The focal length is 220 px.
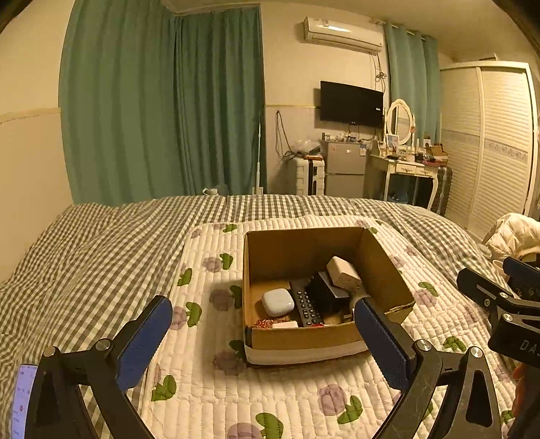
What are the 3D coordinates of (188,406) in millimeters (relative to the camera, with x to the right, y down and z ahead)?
(-96, 223, 180)

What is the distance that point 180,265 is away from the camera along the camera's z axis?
412 millimetres

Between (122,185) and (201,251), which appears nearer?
(201,251)

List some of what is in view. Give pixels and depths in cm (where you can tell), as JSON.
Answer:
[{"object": "black block", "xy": [325, 293], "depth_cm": 33.4}, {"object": "black remote", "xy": [306, 307], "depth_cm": 33.2}, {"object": "white charger", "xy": [343, 273], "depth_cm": 33.1}, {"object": "grey checked cover", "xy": [92, 248], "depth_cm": 38.4}, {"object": "open cardboard box", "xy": [307, 250], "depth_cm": 38.4}, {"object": "phone", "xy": [22, 406]}]

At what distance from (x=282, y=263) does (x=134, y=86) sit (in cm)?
160.7

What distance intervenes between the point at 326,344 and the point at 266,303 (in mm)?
140

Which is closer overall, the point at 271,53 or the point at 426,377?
the point at 426,377

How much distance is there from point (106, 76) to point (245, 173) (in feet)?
5.656

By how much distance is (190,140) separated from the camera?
7.107ft

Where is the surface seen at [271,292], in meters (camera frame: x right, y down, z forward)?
(0.003, 0.122, 0.356)

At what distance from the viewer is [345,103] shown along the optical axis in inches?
78.71

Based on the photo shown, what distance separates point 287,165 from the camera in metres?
2.215

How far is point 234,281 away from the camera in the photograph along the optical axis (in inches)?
15.51

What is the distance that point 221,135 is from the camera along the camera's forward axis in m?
2.199

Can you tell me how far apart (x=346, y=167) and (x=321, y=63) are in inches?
46.63

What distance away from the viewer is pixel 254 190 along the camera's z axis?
91.48 inches

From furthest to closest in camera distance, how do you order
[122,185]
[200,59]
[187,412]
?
[200,59] → [122,185] → [187,412]

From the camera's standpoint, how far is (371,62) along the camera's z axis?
73.10 inches
